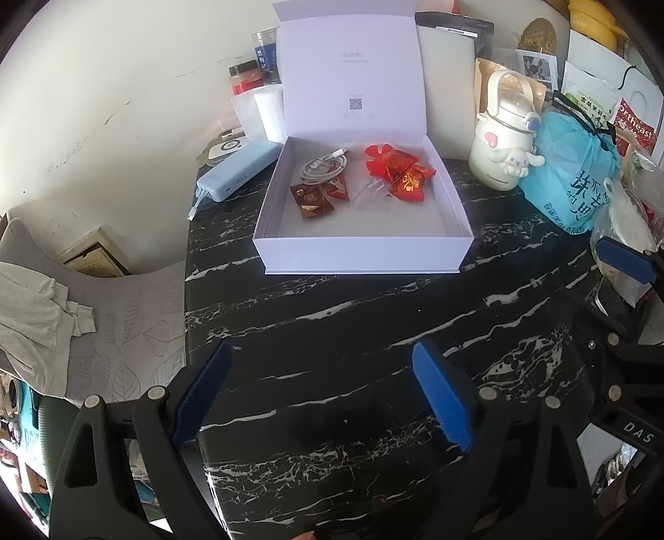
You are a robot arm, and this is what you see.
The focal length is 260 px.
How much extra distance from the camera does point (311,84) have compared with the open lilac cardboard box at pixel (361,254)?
0.074m.

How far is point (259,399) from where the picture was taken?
0.212m.

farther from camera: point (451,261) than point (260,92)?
No.

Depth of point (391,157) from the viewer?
0.317m.

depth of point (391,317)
0.247m.

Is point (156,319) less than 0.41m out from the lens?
No.

